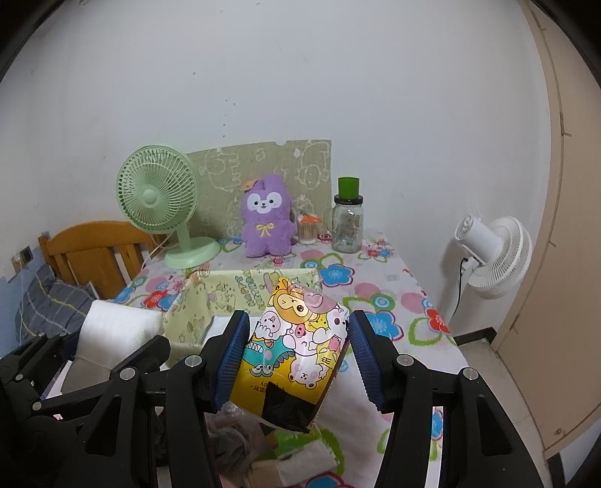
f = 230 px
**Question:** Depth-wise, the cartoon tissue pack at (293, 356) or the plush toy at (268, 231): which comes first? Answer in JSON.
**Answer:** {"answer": "cartoon tissue pack"}

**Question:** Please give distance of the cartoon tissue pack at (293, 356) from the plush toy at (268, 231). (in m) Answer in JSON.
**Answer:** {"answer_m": 0.481}

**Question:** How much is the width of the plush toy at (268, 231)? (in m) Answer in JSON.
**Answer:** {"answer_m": 0.125}

